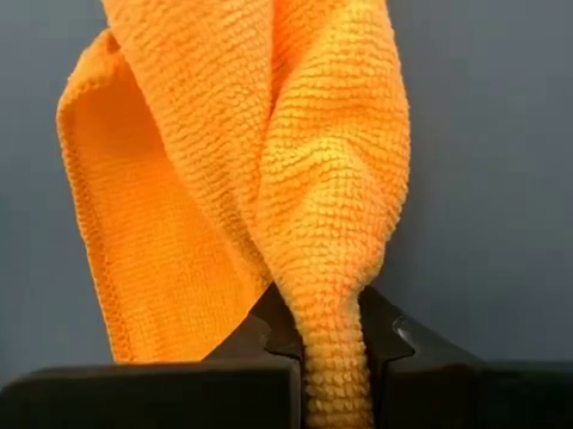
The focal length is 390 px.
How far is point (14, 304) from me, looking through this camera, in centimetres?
Around 14.2 cm.
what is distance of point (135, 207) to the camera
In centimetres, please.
The depth is 12.5 cm.
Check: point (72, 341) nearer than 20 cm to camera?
Yes
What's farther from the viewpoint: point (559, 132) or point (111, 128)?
Point (111, 128) is further.
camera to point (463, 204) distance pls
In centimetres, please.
Roughly 10.2 cm from the viewpoint.
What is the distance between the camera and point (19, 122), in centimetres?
About 14.5 cm from the camera.
